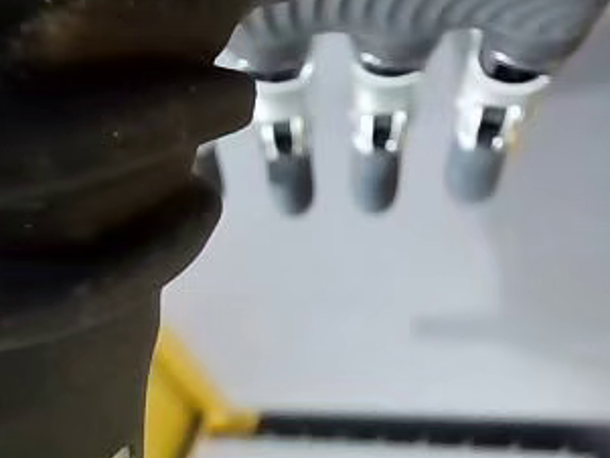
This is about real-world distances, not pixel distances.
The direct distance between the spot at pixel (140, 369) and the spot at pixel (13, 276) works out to 2.5 centimeters.
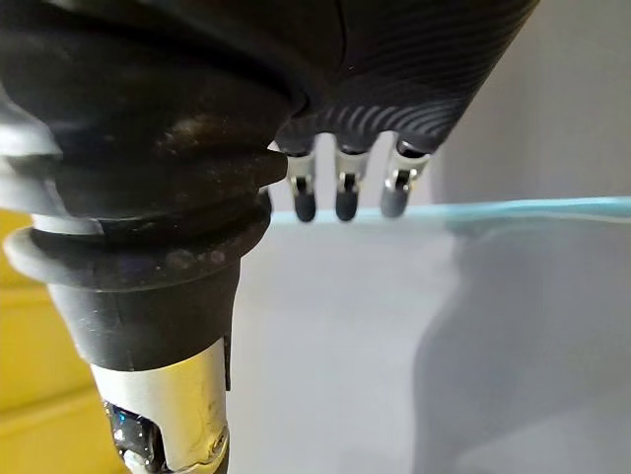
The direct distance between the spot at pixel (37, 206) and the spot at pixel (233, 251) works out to 3.4 centimeters.
